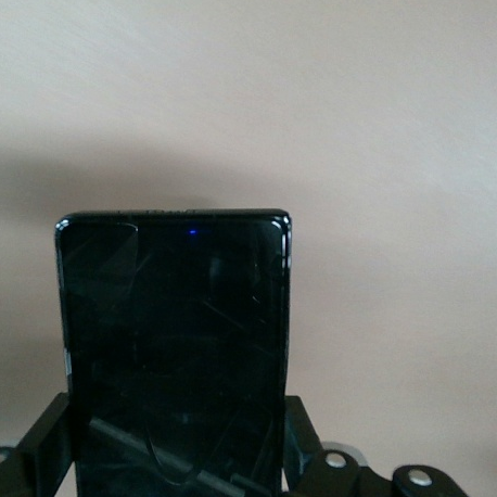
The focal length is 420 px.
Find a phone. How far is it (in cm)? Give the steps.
Pixel: (174, 296)
Opposite edges: (66, 361), (286, 357)
Span in pixels = √((286 - 66)² + (361 - 357)²) = 220 px
True span ≈ 7.2 cm
Depth = focal length × true span / span in pixels = 420 × 7.2 / 220 = 13.7 cm
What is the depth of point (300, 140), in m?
0.21
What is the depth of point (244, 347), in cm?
13.7
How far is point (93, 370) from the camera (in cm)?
13.8
